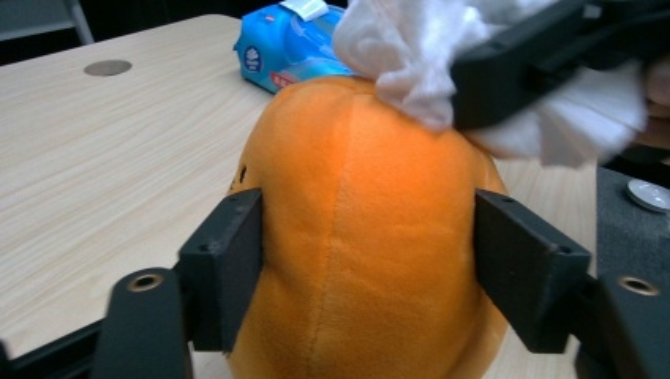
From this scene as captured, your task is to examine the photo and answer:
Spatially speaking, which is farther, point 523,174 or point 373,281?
point 523,174

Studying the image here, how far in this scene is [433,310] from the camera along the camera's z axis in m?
0.081

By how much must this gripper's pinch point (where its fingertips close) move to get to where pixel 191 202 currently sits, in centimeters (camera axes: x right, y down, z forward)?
(-11.1, 0.3, 12.9)

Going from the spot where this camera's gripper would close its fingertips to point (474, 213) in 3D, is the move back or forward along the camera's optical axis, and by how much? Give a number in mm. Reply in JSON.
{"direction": "back", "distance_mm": 22}

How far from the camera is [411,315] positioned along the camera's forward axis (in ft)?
0.261

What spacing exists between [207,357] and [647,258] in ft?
4.299

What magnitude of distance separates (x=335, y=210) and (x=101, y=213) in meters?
0.217

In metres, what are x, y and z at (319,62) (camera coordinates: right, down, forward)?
(-0.012, -0.114, 0.307)

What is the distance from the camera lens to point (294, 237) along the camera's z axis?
0.082 metres

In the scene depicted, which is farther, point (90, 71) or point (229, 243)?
point (90, 71)

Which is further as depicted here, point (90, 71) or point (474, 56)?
point (90, 71)

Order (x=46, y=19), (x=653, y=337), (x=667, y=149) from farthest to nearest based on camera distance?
(x=46, y=19)
(x=667, y=149)
(x=653, y=337)

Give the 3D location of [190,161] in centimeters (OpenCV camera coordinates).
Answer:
(-11.5, -2.2, 27.5)

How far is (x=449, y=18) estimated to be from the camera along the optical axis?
8.1 cm

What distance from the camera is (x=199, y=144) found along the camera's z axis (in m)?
0.294

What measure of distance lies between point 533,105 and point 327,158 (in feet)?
0.198

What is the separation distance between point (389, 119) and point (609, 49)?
0.205ft

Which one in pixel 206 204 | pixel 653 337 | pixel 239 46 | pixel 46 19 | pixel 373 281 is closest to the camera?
pixel 653 337

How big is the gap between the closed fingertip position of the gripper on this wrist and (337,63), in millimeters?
225

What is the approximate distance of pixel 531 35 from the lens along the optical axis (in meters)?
0.080

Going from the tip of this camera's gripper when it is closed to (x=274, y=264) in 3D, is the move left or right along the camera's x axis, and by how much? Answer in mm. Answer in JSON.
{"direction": "left", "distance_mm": 25}

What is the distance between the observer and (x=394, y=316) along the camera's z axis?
7.9 centimetres

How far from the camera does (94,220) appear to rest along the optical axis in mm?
223

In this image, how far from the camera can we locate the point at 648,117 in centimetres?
14.0

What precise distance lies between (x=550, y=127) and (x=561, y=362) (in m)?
0.143

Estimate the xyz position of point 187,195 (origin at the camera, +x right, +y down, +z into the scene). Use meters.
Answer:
(-0.106, 0.004, 0.247)

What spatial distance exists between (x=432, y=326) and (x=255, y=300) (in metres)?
0.044
